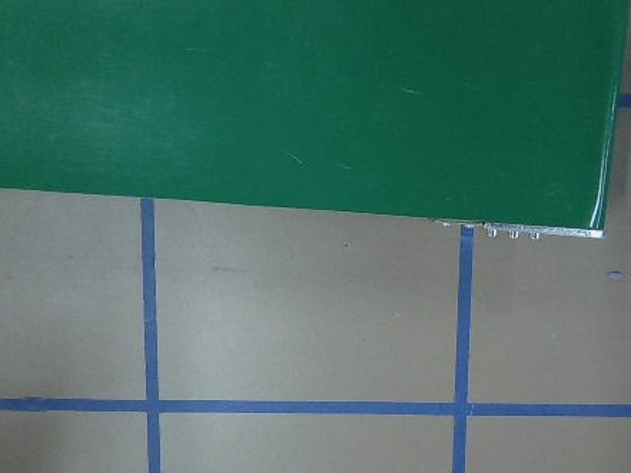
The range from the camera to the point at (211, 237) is 518 mm.
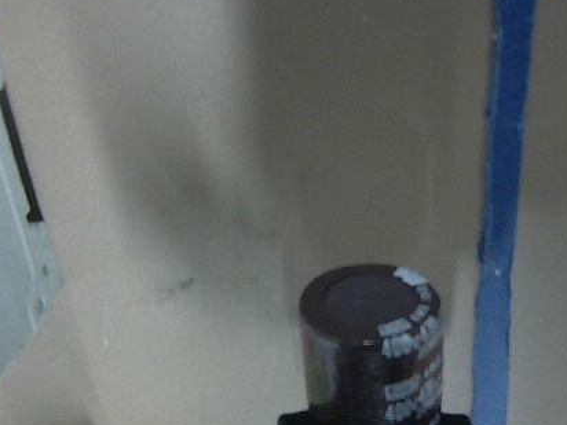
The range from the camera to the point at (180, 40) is 147 mm.
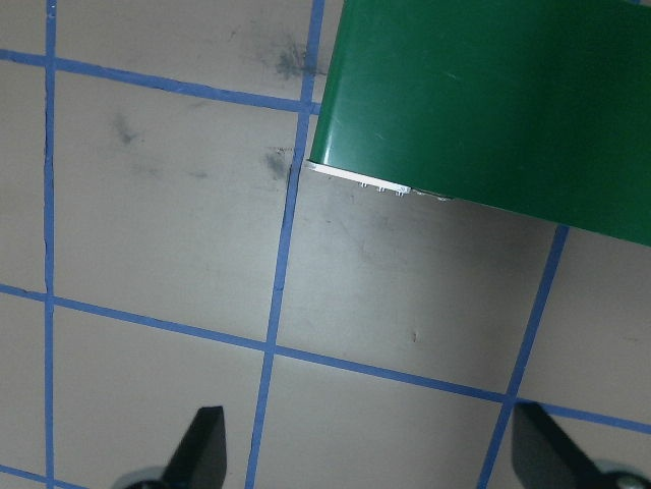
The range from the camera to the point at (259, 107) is 418 mm.
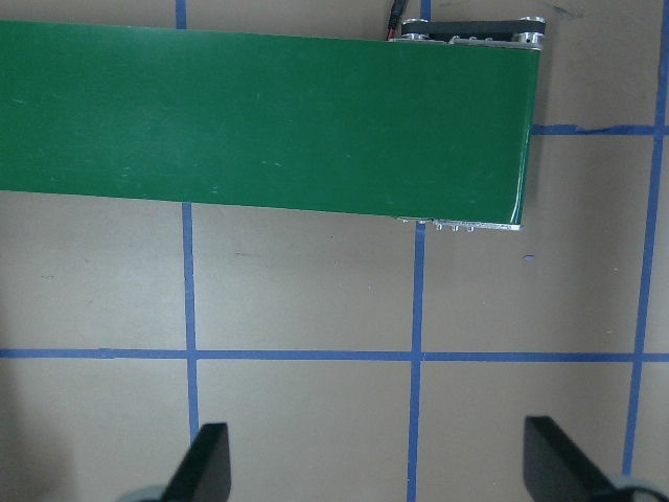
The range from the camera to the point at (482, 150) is 429 mm.
